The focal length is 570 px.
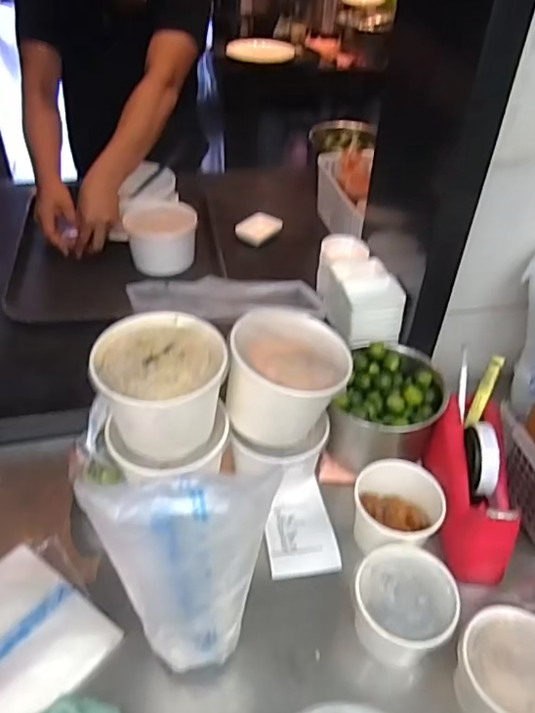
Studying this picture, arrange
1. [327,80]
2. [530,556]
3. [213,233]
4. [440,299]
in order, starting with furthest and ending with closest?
[327,80]
[213,233]
[440,299]
[530,556]

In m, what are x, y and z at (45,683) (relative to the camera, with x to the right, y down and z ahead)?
(-0.206, 0.303, 0.529)

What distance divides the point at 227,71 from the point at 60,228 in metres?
1.202

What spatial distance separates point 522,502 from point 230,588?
1.279ft

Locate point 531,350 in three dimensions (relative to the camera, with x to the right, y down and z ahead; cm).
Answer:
(35.8, -0.9, 77.3)

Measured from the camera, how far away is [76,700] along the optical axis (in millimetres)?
513

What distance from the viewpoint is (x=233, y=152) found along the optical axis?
2.012 meters

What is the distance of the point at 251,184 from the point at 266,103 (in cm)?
116.2

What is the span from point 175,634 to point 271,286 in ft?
1.290

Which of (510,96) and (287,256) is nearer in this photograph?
(510,96)

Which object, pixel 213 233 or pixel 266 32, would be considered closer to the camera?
pixel 213 233

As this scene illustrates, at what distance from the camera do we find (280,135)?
2.262 m

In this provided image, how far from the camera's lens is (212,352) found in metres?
0.598

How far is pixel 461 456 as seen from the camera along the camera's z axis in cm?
66.4

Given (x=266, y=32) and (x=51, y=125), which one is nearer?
(x=51, y=125)

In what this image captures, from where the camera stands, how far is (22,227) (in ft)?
3.422

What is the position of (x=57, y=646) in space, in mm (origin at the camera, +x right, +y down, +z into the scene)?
(-204, 281, 553)

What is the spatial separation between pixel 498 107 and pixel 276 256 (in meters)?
0.557

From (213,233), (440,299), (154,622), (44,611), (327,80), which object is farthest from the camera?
(327,80)

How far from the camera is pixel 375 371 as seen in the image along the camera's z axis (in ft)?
2.473

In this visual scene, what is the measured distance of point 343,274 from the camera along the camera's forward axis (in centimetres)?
81.9

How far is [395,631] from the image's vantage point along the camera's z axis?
52.4cm

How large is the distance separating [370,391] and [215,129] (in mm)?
1750
